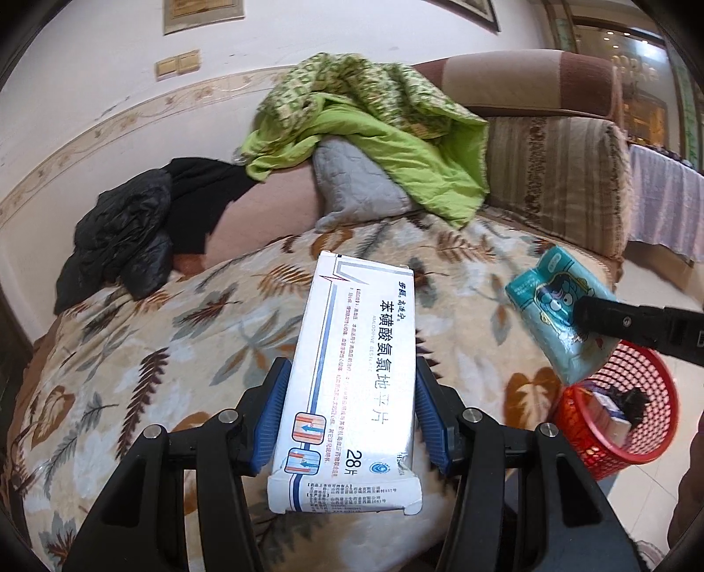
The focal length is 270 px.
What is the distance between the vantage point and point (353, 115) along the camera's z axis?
69.9 cm

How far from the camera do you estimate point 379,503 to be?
70 mm

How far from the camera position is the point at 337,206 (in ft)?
2.26

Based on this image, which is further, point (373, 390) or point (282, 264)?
point (282, 264)

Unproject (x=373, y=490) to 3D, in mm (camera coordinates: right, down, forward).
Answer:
(8, 66, 73)

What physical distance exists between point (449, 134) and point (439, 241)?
0.46 m

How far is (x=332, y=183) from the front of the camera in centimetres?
70.2

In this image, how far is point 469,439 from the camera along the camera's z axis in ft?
0.23

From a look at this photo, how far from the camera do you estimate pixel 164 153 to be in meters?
0.70

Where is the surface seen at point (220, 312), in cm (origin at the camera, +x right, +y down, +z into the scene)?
(-23.5, 3.4, 44.8)

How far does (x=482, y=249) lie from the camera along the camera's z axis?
0.52 metres

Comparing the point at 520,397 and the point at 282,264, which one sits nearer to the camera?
the point at 520,397

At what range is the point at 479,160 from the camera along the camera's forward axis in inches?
26.59

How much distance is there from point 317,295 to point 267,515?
203 mm

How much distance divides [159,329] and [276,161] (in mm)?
573

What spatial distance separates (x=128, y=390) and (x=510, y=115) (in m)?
1.09

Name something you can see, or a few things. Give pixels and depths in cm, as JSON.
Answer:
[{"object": "white medicine box", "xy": [357, 365], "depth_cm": 10.7}, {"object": "tissue pack", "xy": [557, 304], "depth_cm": 12.8}, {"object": "green quilt", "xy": [374, 115], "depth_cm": 73.7}]

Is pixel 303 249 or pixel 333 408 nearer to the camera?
pixel 333 408
